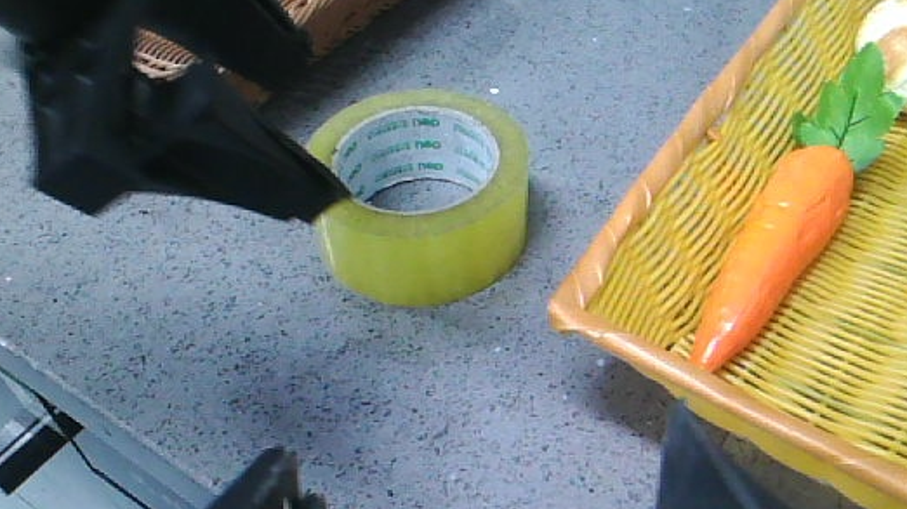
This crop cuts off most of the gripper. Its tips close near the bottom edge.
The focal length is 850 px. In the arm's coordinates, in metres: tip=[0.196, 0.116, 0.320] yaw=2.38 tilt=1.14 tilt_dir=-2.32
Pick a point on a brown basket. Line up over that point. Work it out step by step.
Brown basket: pixel (883, 383)
Where the gripper would land: below the image
Offset right in the image ≈ 0.162 m
Offset up in the image ≈ 0.162 m
Image right, in the arm's axes = (cos(yaw), sin(yaw)) = (cos(2.38), sin(2.38)) = (-0.724, 0.690)
Image up, in the arm's axes = (-sin(yaw), cos(yaw)) = (-0.690, -0.724)
Move = offset right × image right + offset up × image up = 0.162 × (-0.724, 0.690) + 0.162 × (-0.690, -0.724) = (-0.229, -0.006) m
Target = tip + move = (0.196, 0.116) + (-0.229, -0.006) = (-0.033, 0.110) m
Distance to move = √((-0.229)² + (-0.006)²) = 0.229 m
Lined up already (within 0.02 m)? 0.229 ≥ 0.02, so no
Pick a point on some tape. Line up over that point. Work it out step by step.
Tape: pixel (400, 257)
Where the gripper would land: below the image
Offset right in the image ≈ -0.042 m
Offset up in the image ≈ 0.218 m
Image right, in the arm's axes = (cos(yaw), sin(yaw)) = (cos(2.38), sin(2.38)) = (-0.724, 0.690)
Image up, in the arm's axes = (-sin(yaw), cos(yaw)) = (-0.690, -0.724)
Move = offset right × image right + offset up × image up = -0.042 × (-0.724, 0.690) + 0.218 × (-0.690, -0.724) = (-0.120, -0.187) m
Target = tip + move = (0.196, 0.116) + (-0.120, -0.187) = (0.076, -0.071) m
Distance to move = √((-0.120)² + (-0.187)²) = 0.222 m
Lined up already (within 0.02 m)? 0.222 ≥ 0.02, so no
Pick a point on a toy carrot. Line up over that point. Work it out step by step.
Toy carrot: pixel (798, 211)
Where the gripper would land: below the image
Offset right in the image ≈ 0.138 m
Offset up in the image ≈ 0.232 m
Image right, in the arm's axes = (cos(yaw), sin(yaw)) = (cos(2.38), sin(2.38)) = (-0.724, 0.690)
Image up, in the arm's axes = (-sin(yaw), cos(yaw)) = (-0.690, -0.724)
Move = offset right × image right + offset up × image up = 0.138 × (-0.724, 0.690) + 0.232 × (-0.690, -0.724) = (-0.260, -0.073) m
Target = tip + move = (0.196, 0.116) + (-0.260, -0.073) = (-0.064, 0.043) m
Distance to move = √((-0.260)² + (-0.073)²) = 0.270 m
Lined up already (within 0.02 m)? 0.270 ≥ 0.02, so no
